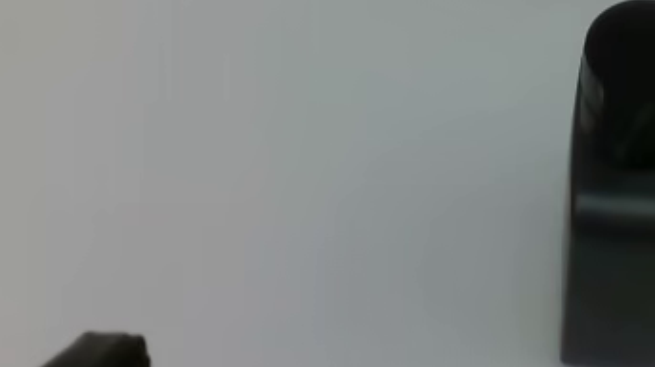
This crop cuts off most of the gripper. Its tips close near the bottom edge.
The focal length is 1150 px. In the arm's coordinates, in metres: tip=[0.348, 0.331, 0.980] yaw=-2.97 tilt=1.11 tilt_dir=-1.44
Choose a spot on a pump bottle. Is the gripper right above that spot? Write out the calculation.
Pump bottle: at (634, 243)
Spot straight below the gripper: below the image
Error right in the image: about 0.042 m
Error up in the image: about 0.102 m
Image right, in the arm's axes = (cos(yaw), sin(yaw)) = (cos(-2.97), sin(-2.97)) = (-0.985, -0.171)
Image up, in the arm's axes = (-sin(yaw), cos(yaw)) = (0.171, -0.985)
Move = error right * image right + error up * image up = 0.042 * (-0.985, -0.171) + 0.102 * (0.171, -0.985) = (-0.024, -0.108) m
Goal = tip + move = (0.348, 0.331) + (-0.024, -0.108) = (0.324, 0.223) m
Length of the move = sqrt((-0.024)^2 + (-0.108)^2) = 0.111 m
Lined up (within 0.02 m)? 0.111 >= 0.02, so no
